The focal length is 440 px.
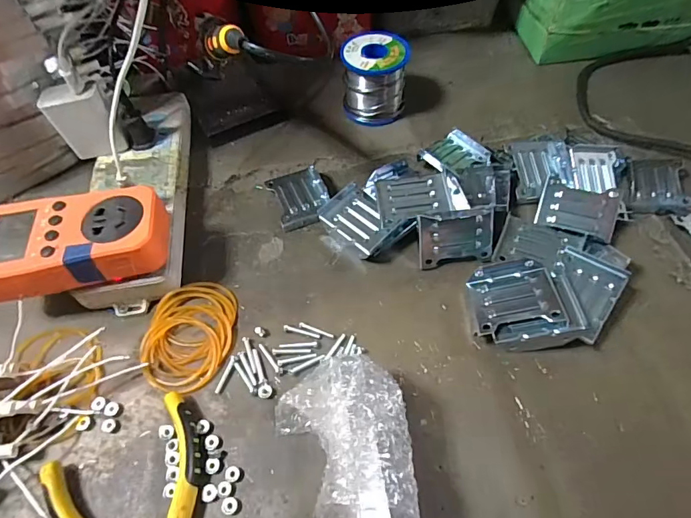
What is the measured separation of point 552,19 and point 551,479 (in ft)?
1.473

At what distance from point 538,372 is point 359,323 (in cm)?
12.8

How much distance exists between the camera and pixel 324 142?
17.38 inches

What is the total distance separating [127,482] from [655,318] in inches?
15.01

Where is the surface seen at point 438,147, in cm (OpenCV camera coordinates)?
(8.6, -10.4, 40.8)

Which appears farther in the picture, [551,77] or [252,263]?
[551,77]

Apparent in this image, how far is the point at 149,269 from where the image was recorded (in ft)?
1.015

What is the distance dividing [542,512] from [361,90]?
37.9 centimetres

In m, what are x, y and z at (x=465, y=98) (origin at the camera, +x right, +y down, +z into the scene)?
(0.130, -0.175, 0.476)

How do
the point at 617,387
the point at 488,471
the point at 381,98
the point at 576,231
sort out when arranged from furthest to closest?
the point at 381,98
the point at 576,231
the point at 617,387
the point at 488,471

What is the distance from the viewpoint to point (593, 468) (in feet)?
0.884

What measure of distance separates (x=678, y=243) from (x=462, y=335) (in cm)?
19.9

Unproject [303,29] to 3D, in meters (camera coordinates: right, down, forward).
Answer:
(-0.047, -0.256, 0.487)

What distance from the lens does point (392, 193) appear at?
36.0 cm

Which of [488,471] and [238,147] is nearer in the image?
[488,471]

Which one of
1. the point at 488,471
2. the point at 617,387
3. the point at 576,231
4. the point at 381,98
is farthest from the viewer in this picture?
the point at 381,98

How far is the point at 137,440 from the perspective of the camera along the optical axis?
0.941ft

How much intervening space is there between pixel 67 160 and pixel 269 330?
28.7 cm

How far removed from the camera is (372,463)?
0.712 ft

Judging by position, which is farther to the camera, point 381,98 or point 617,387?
point 381,98

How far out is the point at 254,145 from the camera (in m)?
0.442

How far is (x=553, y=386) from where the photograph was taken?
0.295 m

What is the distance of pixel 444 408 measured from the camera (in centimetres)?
28.9
